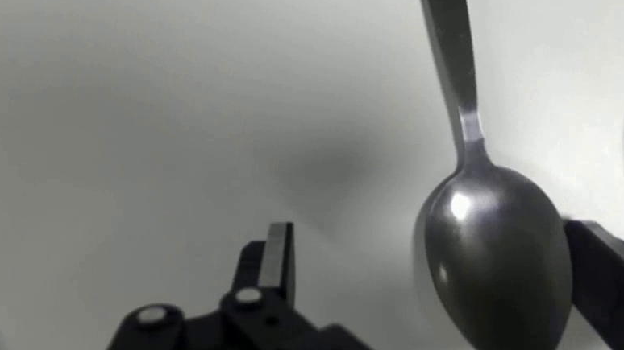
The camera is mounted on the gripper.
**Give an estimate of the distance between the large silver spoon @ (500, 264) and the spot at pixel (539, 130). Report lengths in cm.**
4 centimetres

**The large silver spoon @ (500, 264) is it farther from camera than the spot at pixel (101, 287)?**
No

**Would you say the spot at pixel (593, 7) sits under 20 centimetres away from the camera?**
Yes

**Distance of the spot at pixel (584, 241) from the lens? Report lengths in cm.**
15 centimetres

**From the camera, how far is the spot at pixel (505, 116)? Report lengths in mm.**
170 millimetres

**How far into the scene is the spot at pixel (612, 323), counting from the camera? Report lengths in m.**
0.14 metres

